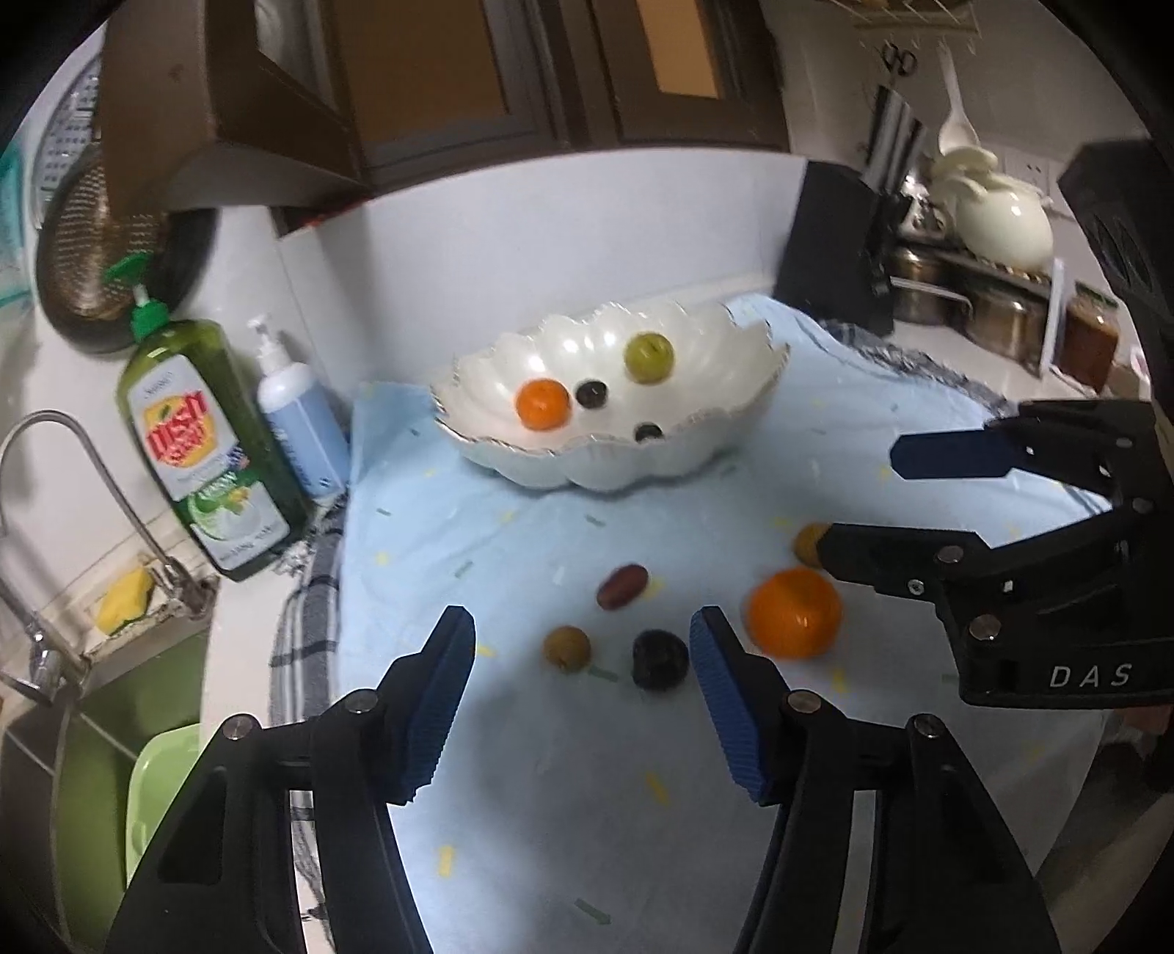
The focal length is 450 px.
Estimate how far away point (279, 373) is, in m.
0.31
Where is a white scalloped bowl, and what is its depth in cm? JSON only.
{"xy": [624, 468], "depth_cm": 26.1}
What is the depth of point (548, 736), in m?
0.18
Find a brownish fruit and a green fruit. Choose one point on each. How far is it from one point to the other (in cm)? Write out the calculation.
Brownish fruit: pixel (566, 648), depth ≈ 20.4 cm
Green fruit: pixel (647, 358), depth ≈ 39.7 cm
Offset across the image ≈ 21.0 cm
Depth offset = 39.7 − 20.4 = 19.3 cm
Total distance = √(offset across the image² + depth offset²) = √(21.0² + 19.3²) = 28.5 cm
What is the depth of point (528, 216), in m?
0.40
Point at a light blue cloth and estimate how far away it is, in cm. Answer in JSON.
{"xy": [470, 529], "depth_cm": 30.5}
